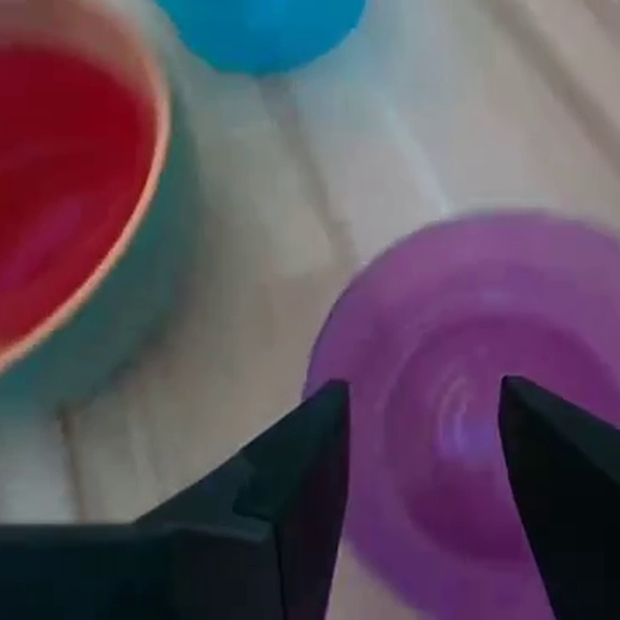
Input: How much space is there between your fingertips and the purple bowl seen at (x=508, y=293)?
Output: Roughly 107mm.
